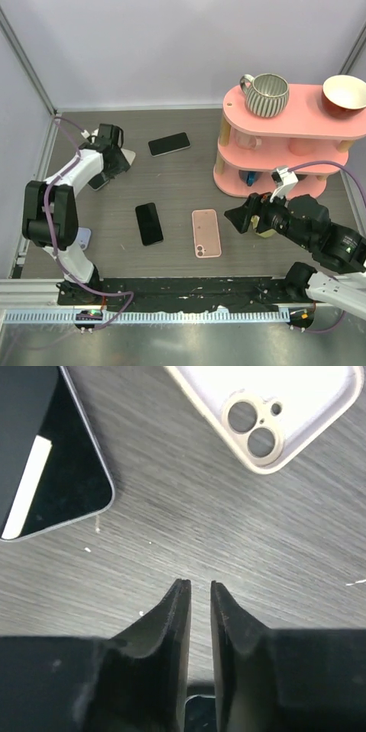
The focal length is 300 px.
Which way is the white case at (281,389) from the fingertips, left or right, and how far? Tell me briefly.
Close to 0.045m right.
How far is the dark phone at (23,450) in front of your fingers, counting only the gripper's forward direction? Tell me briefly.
That'd be 0.053m.
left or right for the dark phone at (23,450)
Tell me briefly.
Left, as far as I can tell.
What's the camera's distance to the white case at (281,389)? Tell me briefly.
Its depth is about 0.160m.
